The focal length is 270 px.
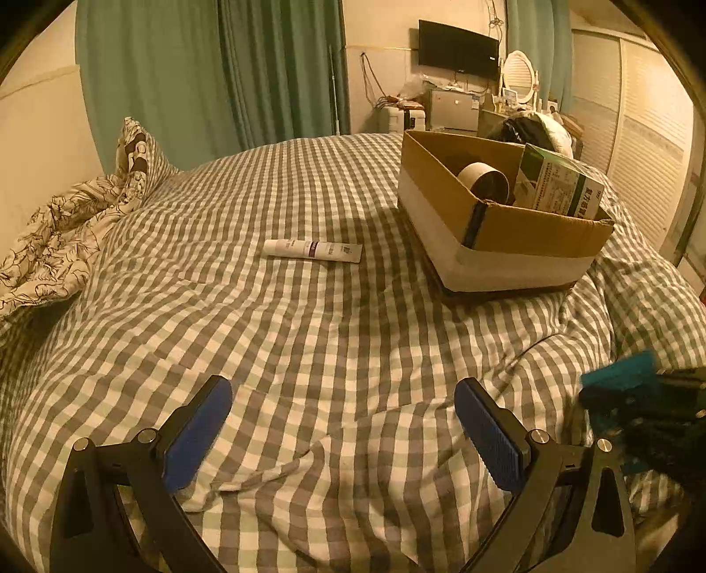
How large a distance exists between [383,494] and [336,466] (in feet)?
0.115

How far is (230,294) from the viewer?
0.867 ft

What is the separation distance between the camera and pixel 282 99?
5.496ft

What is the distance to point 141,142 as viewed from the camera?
393 mm

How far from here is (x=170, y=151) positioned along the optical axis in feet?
2.960

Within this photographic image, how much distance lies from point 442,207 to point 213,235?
30.2 centimetres

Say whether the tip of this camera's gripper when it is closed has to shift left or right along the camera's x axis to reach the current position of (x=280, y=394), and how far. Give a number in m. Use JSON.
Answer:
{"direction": "left", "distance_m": 0.045}

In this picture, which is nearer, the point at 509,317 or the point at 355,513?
the point at 355,513

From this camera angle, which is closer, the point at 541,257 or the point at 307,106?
the point at 541,257

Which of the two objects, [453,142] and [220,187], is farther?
[220,187]

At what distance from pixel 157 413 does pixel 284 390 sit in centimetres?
9.6

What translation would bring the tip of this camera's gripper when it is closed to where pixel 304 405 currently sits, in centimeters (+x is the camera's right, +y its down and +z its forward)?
(-2.7, 3.9, 5.1)

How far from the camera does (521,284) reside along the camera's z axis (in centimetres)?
22.2

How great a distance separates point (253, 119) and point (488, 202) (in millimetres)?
2296

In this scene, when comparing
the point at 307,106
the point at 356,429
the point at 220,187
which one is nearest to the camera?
the point at 356,429

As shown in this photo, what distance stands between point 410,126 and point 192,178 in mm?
1575

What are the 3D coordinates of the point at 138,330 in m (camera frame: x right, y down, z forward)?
(-0.144, 0.020, 0.153)

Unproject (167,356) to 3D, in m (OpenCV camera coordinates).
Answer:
(-0.115, 0.036, 0.151)

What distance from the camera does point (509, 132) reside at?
101.0 centimetres

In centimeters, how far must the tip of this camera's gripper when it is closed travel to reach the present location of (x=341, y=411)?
6.8

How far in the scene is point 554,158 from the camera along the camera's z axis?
17.6 centimetres

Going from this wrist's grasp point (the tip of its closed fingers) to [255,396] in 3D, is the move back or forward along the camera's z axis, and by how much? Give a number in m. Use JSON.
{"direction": "forward", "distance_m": 0.036}

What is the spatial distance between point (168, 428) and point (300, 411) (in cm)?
11.9

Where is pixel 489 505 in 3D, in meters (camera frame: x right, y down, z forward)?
(0.083, 0.116, 0.104)

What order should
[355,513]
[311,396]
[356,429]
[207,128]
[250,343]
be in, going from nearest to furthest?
1. [355,513]
2. [356,429]
3. [311,396]
4. [250,343]
5. [207,128]

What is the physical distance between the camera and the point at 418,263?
11.19 inches

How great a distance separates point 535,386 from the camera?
0.153 m
